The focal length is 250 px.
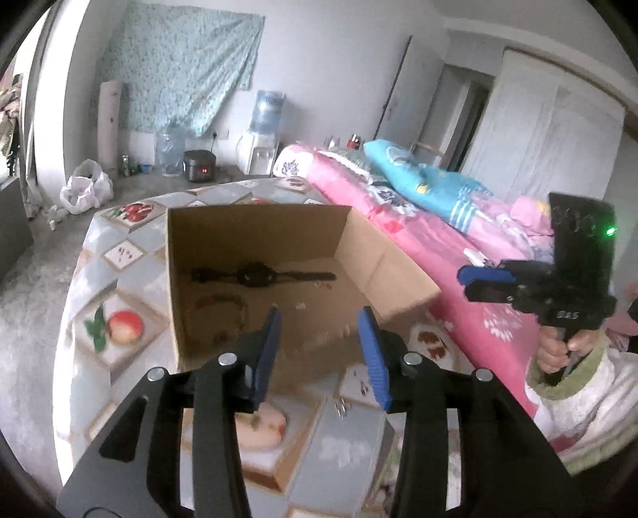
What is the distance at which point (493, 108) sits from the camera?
6.468 ft

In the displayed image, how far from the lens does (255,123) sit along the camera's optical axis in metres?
1.856

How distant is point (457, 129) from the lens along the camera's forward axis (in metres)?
2.755

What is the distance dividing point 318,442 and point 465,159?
129.60 inches

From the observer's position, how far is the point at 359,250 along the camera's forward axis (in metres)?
0.420

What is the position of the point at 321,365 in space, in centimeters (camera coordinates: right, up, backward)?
(0.0, -11.9, -24.5)

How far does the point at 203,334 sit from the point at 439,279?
46.4 centimetres

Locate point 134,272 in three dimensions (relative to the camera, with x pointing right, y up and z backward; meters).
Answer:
(-0.287, -0.027, -0.294)

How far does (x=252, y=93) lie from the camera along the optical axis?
1.752 meters

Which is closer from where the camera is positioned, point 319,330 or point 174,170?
point 319,330

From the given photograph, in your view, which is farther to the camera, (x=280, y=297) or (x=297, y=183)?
(x=297, y=183)

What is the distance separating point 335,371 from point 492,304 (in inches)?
15.94

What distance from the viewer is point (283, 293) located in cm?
35.0

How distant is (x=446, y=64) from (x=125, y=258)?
4.105 m

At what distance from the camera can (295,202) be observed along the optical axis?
0.612 metres

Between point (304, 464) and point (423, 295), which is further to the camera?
point (423, 295)

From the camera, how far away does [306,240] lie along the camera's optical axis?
0.412 meters

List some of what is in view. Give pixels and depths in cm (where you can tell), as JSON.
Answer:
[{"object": "rice cooker", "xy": [199, 165], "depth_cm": 157.4}, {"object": "patterned table", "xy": [120, 287], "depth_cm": 26.4}, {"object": "thin bracelet", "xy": [217, 315]}, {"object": "plastic bag", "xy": [86, 187]}, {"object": "open cardboard box", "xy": [255, 235], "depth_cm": 35.4}, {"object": "pink quilt", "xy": [419, 239], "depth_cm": 56.1}]
